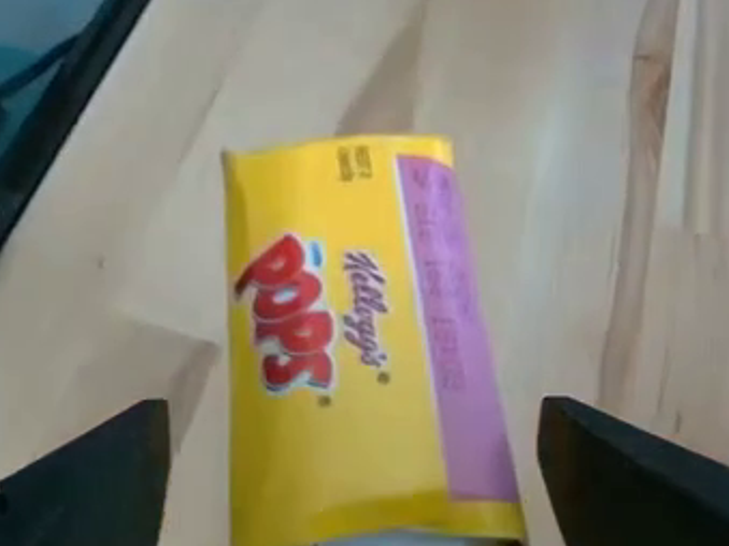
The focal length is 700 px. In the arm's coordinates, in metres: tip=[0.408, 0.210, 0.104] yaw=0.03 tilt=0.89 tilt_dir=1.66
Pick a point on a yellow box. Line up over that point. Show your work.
Yellow box: pixel (364, 375)
Spot straight below the gripper: (367, 426)
Error right in the image ≈ -0.001 m
Error up in the image ≈ 0.001 m
Image right, in the arm's axes = (cos(yaw), sin(yaw)) = (cos(0.03), sin(0.03)) = (1.000, 0.030)
Image up, in the arm's axes = (-sin(yaw), cos(yaw)) = (-0.030, 1.000)
Move = error right × image right + error up × image up = -0.001 × (1.000, 0.030) + 0.001 × (-0.030, 1.000) = (-0.001, 0.001) m
New position = tip + move = (0.408, 0.210) + (-0.001, 0.001) = (0.407, 0.211) m
Length of the move = √((-0.001)² + 0.001²) = 0.001 m
Lined up before the move (within 0.02 m)? 0.001 < 0.02, so yes
